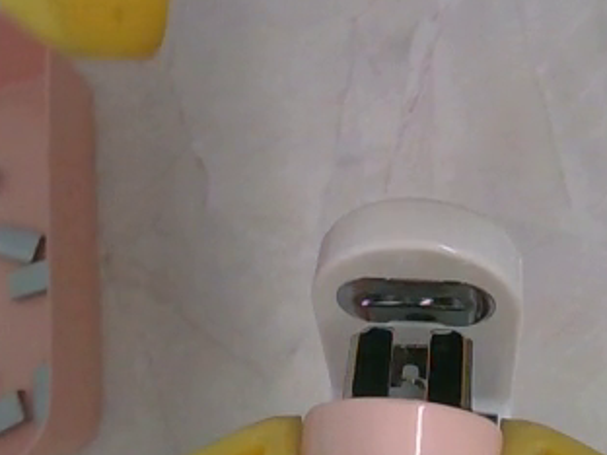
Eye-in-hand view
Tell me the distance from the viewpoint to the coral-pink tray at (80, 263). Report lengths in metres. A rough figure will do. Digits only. 0.31
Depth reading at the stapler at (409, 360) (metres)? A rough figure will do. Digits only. 0.09
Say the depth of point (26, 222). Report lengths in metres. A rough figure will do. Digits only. 0.34
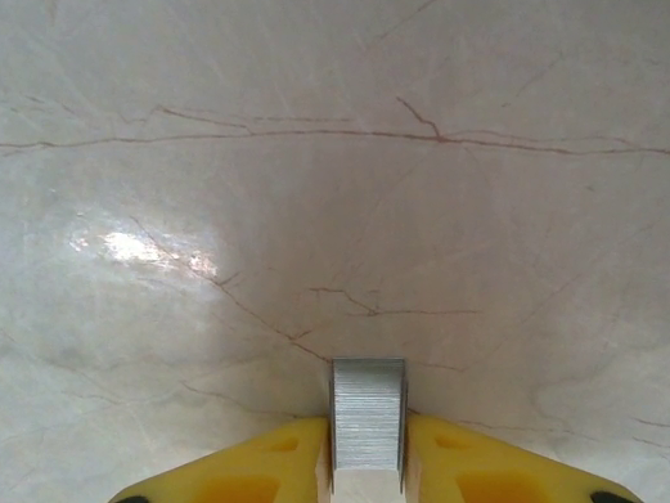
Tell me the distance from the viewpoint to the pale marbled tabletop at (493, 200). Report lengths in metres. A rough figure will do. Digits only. 0.07
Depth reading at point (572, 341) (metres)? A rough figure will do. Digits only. 0.08
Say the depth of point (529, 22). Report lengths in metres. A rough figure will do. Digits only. 0.06
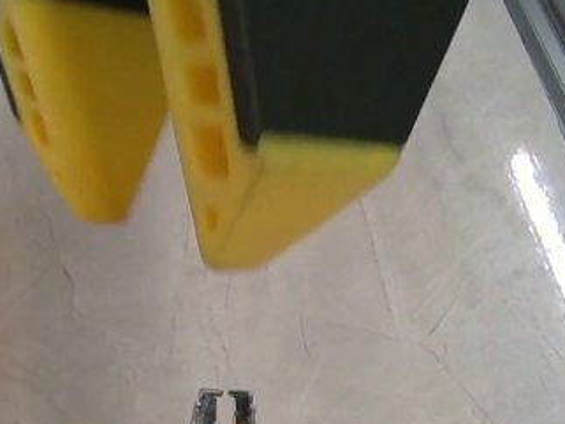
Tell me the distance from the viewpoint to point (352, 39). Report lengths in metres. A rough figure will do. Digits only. 0.12
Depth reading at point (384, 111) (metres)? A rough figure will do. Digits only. 0.13
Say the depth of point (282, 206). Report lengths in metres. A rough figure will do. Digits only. 0.13
